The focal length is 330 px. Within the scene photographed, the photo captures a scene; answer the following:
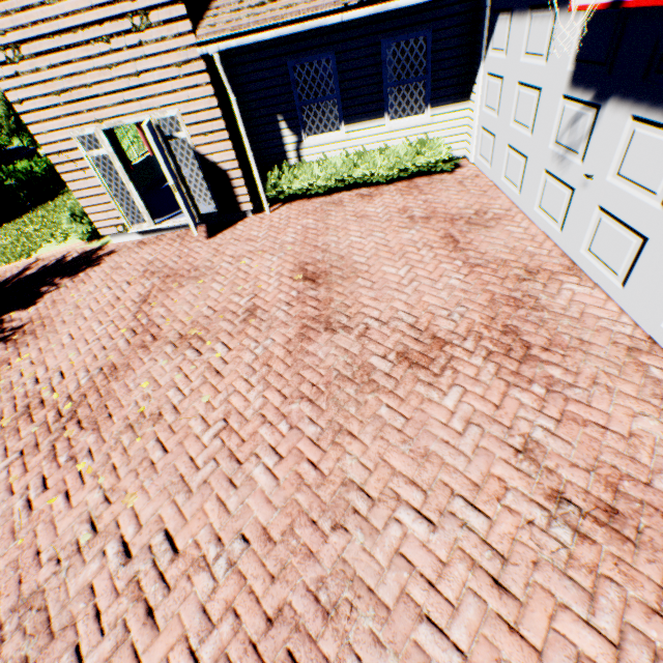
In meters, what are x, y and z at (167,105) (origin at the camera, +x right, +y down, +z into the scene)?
(-3.33, -4.60, 6.73)

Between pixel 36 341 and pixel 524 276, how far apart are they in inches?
325

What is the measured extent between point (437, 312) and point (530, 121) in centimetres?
357

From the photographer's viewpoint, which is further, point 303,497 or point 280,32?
point 280,32

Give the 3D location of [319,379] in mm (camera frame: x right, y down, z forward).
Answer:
(-144, 583, 4012)

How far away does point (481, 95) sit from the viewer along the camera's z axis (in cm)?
700

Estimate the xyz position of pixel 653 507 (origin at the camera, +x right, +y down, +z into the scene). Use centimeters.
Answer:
(240, 131, 248)

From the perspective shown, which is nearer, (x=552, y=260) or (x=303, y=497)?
(x=303, y=497)

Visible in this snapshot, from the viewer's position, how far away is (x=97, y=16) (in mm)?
5852

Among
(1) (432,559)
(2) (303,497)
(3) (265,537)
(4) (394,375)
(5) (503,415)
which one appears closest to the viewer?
(1) (432,559)

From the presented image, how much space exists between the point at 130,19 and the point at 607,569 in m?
9.71

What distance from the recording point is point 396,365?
3.95 m

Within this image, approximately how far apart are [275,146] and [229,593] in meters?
8.75

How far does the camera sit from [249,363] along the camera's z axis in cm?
446

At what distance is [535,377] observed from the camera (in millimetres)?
3467

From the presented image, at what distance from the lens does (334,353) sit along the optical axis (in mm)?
4285

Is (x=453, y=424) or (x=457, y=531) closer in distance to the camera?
(x=457, y=531)

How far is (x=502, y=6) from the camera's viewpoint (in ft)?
18.5

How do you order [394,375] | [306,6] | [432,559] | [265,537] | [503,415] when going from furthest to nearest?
[306,6] → [394,375] → [503,415] → [265,537] → [432,559]

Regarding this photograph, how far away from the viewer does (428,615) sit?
2277 mm

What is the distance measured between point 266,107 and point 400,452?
810cm

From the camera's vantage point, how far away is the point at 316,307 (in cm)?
508

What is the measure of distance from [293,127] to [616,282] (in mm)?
7319
